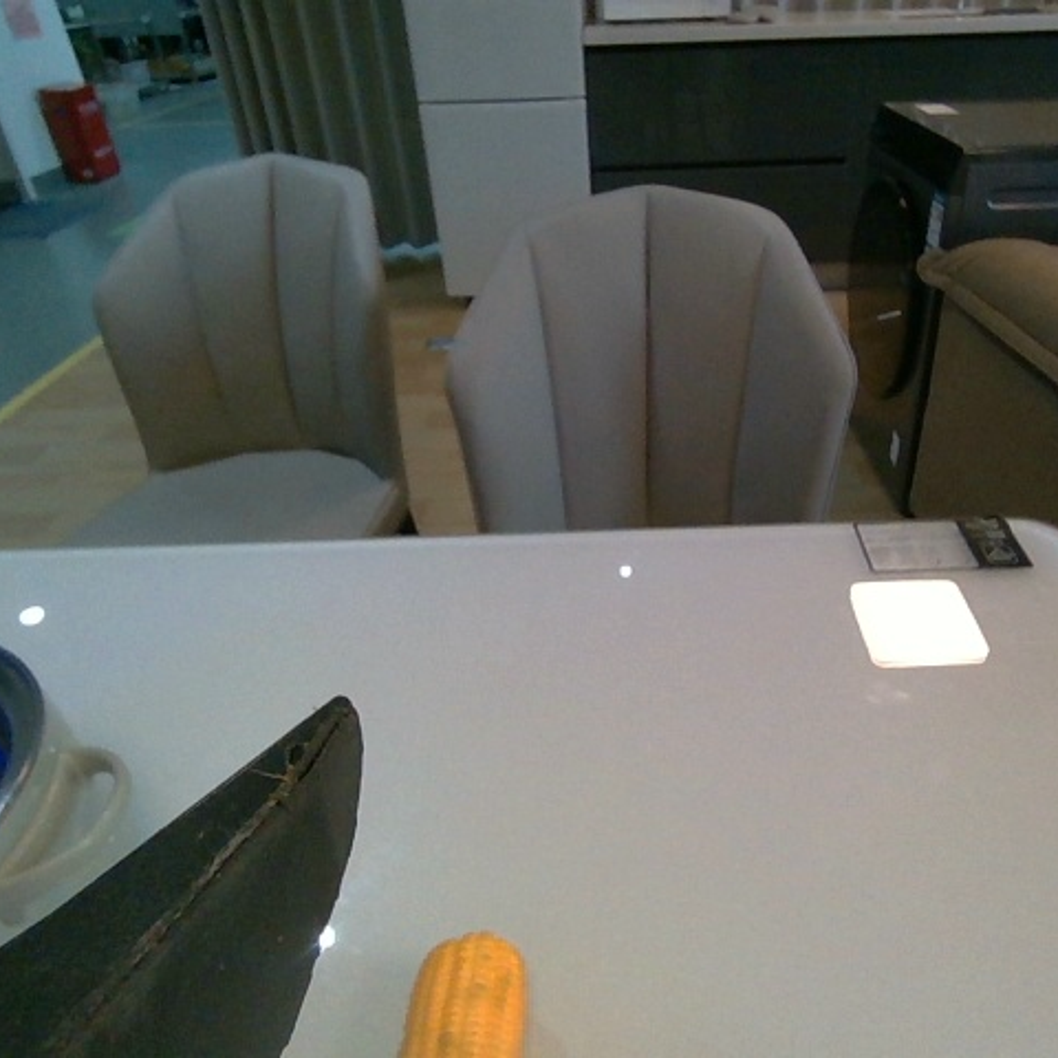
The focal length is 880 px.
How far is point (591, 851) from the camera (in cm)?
50.4
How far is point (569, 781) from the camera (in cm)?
55.2
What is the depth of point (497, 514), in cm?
107.8
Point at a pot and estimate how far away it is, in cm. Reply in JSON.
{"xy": [34, 803], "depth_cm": 36.8}
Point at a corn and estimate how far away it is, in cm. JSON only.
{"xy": [468, 992], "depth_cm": 36.2}
